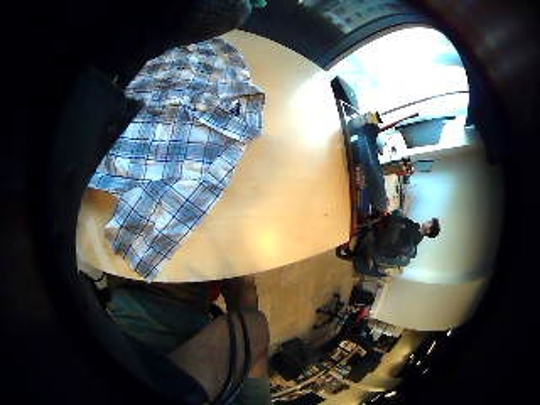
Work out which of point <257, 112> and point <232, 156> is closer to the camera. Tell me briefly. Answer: Comparing how far point <257, 112> and point <232, 156> are from the camera, the nearer is point <232, 156>.
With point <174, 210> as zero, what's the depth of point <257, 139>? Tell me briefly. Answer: From the camera, point <257, 139> is more distant than point <174, 210> by 10.8 cm.
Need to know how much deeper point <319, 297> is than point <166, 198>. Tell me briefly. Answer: Seen from the camera, point <319, 297> lies further off than point <166, 198> by about 105.2 cm.
